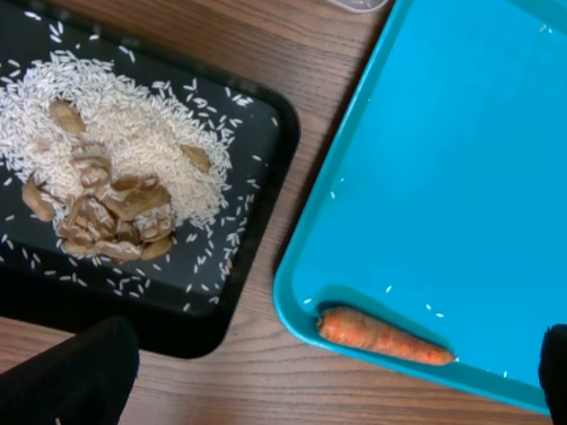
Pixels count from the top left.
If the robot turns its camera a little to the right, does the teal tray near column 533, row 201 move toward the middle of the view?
yes
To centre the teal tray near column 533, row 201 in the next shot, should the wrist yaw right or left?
right
